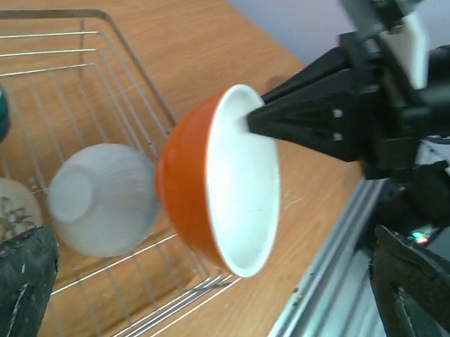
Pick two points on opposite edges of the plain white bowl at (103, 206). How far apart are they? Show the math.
Physical size ~ 10.6 cm
Edges: (95, 145), (110, 255)
Size in pixels = sqrt((110 - 95)**2 + (255 - 145)**2) = 111 px
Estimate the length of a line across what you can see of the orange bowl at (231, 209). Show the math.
Physical size ~ 9.2 cm
Edges: (218, 94), (218, 265)
Size in pixels = 265 - 94 = 171 px
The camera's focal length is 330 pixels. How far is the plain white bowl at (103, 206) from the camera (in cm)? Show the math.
Distance = focal length * physical size / size in pixels = 330 * 10.6 / 111 = 31.5 cm
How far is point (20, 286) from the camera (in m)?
0.08
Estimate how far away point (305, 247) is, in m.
0.48
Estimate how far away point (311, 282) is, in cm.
45.4
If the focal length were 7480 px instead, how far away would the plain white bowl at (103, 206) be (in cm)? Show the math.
Distance = focal length * physical size / size in pixels = 7480 * 10.6 / 111 = 714.3 cm
